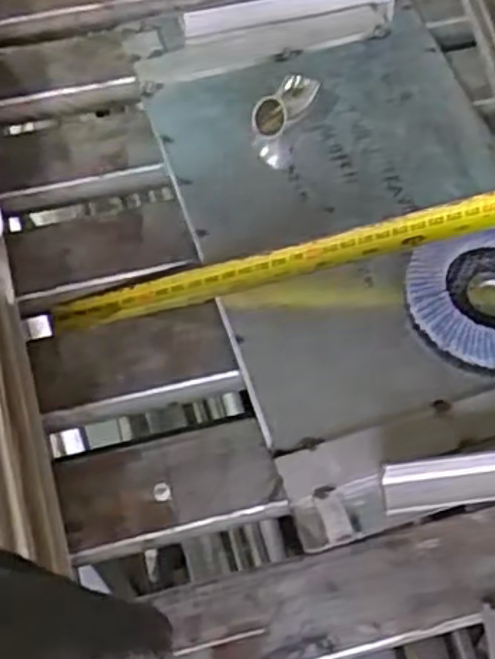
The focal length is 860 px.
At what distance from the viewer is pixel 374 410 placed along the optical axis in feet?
1.462

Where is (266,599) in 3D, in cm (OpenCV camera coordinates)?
(0.9, 12.7, 40.4)

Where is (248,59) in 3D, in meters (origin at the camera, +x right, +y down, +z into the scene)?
(0.001, -0.177, 0.560)

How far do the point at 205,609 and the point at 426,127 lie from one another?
0.317m

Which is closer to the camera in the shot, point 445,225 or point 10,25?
point 445,225

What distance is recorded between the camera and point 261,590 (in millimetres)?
408

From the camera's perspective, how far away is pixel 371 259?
47.0 centimetres

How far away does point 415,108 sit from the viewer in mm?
538

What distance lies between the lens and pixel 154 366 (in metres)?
0.463

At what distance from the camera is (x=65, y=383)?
0.458 metres

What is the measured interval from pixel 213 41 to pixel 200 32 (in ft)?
0.035

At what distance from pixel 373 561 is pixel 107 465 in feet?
0.468

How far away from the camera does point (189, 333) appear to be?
475 millimetres

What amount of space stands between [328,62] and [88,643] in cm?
39.6

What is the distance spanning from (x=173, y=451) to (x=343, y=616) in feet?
0.386

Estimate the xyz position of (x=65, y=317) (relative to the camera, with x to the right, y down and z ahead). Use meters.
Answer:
(-0.105, -0.007, 0.497)

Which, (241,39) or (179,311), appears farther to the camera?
(241,39)

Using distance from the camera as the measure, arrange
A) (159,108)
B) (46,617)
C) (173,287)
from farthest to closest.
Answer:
(159,108) > (173,287) > (46,617)

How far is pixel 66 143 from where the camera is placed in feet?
1.763

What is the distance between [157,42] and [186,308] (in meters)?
0.198

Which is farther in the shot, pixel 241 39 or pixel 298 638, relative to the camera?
pixel 241 39

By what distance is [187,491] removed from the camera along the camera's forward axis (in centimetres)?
43.1

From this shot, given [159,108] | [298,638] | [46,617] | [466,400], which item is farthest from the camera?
[159,108]
